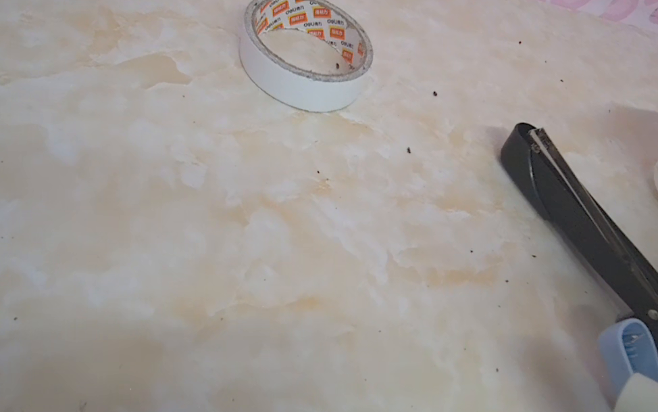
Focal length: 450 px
(1) The spot at pixel column 562, row 33 to the spot at pixel column 579, row 201, how far (cm)? Just the number.
Solution: 28.2
(2) Let me know the depth of the black stapler at column 621, row 255. I need it in cm. Just the number.
Solution: 27.8
(3) Does the spot at pixel column 542, row 194 appear deeper in the image than the spot at pixel column 562, row 33?
Solution: No
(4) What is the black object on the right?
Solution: A stapler
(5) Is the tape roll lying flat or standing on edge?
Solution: Lying flat
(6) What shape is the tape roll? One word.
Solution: Round
(7) Depth reading at the spot at pixel column 370, row 94 (cm)? Just the number.
Solution: 33.9
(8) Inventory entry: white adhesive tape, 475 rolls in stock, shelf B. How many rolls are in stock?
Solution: There are 475 rolls in stock.
